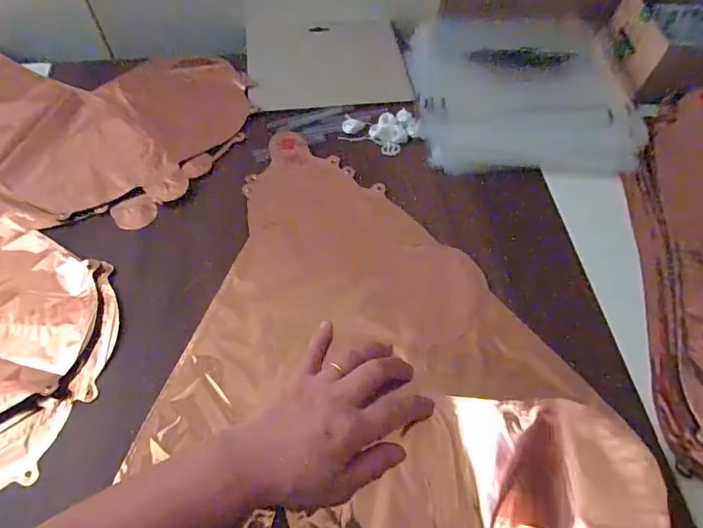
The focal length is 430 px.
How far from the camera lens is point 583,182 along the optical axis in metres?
0.47

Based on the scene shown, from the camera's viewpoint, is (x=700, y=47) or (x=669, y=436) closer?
(x=669, y=436)

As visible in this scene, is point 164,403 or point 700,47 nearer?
point 164,403

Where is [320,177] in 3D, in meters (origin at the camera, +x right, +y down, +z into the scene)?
(-0.034, -0.091, 0.461)

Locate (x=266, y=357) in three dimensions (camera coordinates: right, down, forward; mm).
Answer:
(-71, 78, 354)

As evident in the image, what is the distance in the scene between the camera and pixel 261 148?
478 mm

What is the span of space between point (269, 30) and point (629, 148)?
0.46 metres

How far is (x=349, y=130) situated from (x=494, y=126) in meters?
0.16

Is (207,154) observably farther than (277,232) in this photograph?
Yes

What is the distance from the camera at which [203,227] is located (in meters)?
0.42

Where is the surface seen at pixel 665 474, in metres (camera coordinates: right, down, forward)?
(0.237, 0.159, 0.334)

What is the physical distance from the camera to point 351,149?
0.49 metres

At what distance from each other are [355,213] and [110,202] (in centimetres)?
25.1

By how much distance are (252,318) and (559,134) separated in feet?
1.26

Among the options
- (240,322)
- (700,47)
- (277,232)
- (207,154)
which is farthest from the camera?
(700,47)

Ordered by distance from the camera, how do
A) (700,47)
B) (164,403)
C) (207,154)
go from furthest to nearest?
(700,47) > (207,154) > (164,403)

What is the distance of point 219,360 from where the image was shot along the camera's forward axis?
350 millimetres

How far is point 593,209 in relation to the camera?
460 mm

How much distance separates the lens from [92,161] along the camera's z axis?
1.496 ft

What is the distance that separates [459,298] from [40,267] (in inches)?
15.34

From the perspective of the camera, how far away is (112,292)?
1.236ft

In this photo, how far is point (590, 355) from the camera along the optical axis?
0.38 meters

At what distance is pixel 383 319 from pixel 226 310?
0.14 m
